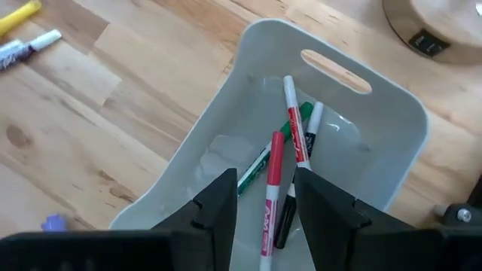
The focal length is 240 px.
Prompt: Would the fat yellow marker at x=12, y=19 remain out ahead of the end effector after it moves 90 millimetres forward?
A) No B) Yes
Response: B) Yes

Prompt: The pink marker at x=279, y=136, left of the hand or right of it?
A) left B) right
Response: B) right

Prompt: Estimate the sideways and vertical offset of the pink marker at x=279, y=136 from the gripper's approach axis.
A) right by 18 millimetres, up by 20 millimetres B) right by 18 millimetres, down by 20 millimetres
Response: B) right by 18 millimetres, down by 20 millimetres

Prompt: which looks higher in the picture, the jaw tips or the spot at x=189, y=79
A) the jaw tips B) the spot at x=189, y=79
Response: B) the spot at x=189, y=79

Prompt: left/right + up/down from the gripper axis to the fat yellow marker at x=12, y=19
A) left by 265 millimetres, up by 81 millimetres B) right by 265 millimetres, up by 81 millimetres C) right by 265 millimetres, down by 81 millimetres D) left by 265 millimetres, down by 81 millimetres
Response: A) left by 265 millimetres, up by 81 millimetres

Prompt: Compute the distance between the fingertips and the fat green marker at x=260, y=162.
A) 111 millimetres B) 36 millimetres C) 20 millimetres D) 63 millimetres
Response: A) 111 millimetres

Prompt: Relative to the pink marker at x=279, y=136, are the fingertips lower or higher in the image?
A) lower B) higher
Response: A) lower

